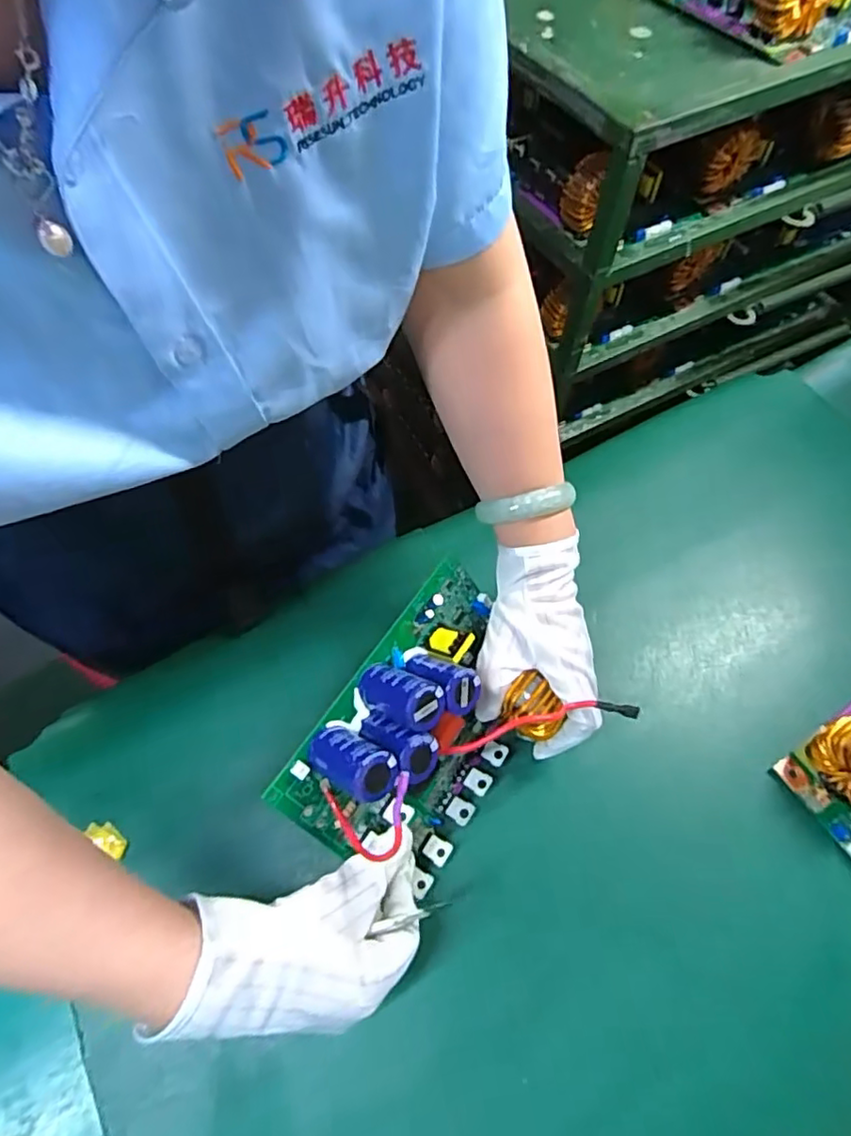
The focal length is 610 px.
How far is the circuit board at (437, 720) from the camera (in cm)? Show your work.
Endpoints: (487, 596), (304, 830)
Physical size ≈ 20.0 cm
Apparent size = √((487 − 304)² + (830 − 596)²) = 297 px
Distance = focal length × physical size / apparent size = 610 × 20.0 / 297 = 41.1 cm
